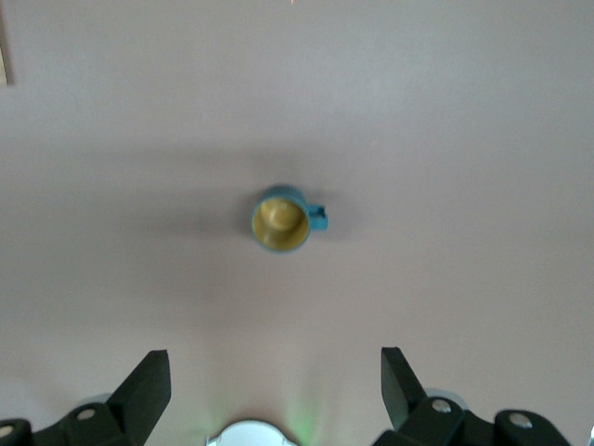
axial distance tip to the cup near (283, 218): 16.0 in
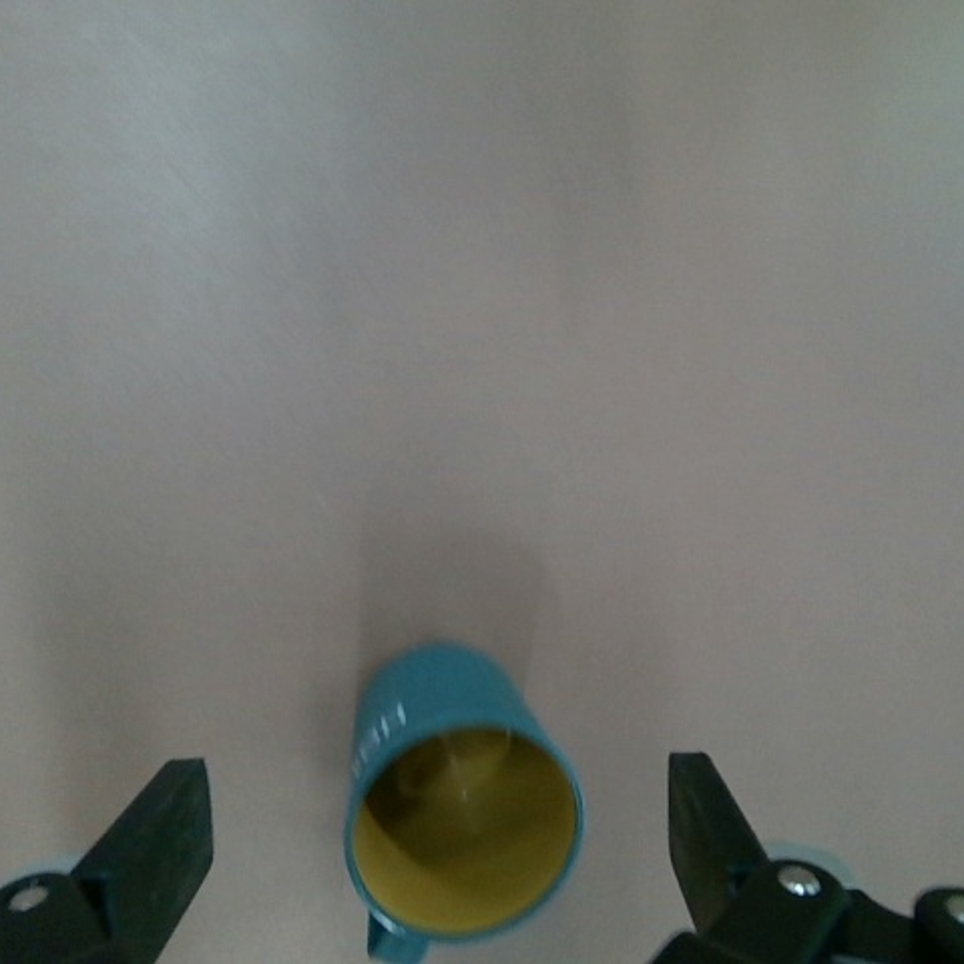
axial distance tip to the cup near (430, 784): 6.5 in
